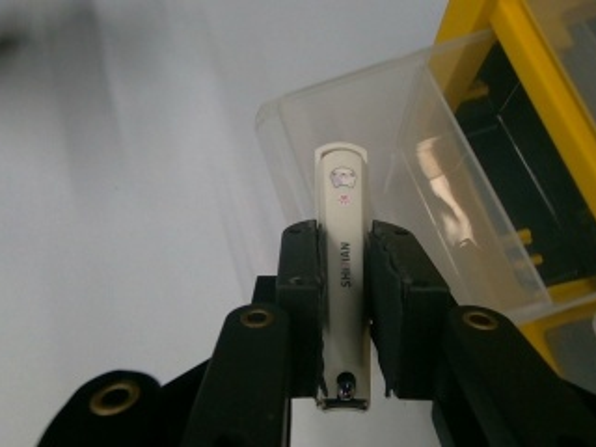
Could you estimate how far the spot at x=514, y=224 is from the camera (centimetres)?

The camera is 22.9 centimetres from the spot at x=514, y=224.

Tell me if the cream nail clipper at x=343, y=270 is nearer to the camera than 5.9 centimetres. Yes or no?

No.

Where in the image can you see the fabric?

I'd need a view that shows the fabric, and this one doesn't.

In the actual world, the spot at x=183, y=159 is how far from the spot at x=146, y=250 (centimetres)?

I get 6.8 centimetres.

